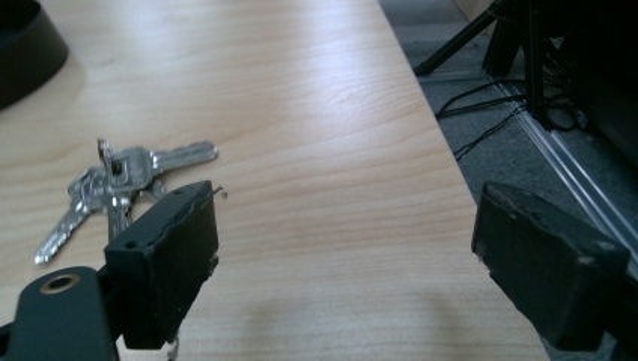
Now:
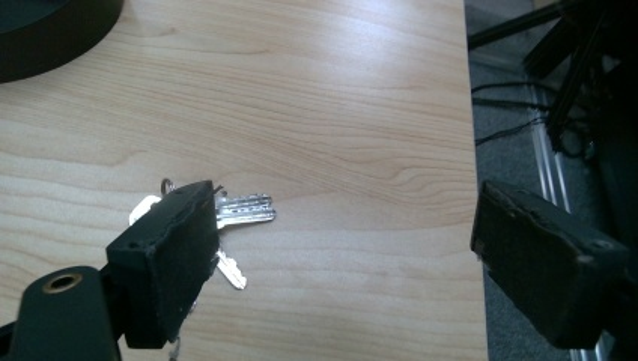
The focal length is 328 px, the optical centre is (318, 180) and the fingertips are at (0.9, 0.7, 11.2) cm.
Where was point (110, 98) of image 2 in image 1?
[54, 115]
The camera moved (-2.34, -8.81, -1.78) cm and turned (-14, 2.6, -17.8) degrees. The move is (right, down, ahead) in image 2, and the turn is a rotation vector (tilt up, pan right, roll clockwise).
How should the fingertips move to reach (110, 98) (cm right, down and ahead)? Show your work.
Same point in image 1: (54, 115)
Lens distortion: small
With the camera's turn undone = (54, 115) rotated by (14, -2.6, 17.8) degrees = (46, -75)
Shift in y = -75 - 98 = -173 px
Pixels from centre = -75 - 180 = -255 px
Depth = (focal length × move down - pixels from centre × move ahead) / shift = (328 × (-8.81) - (-255) × (-1.78)) / (-173) = (-2889.68 - 453.9) / (-173) = -3343.58 / (-173) = 19.3 cm
Right of the camera = (x - centre x) × depth / focal length = (110 - 318) × 19.3 / 328 = -12.2 cm
Down from the camera = (y - centre y) × depth / focal length = (98 - 180) × 19.3 / 328 = -4.8 cm
From the fingertips = (right, down, depth) - fingertips = (-12.2, -4.8, 19.3) - (0.9, 0.7, 11.2) = (-13.1, -5.5, 8.1) cm
Would closing now pinch that exact spot? no
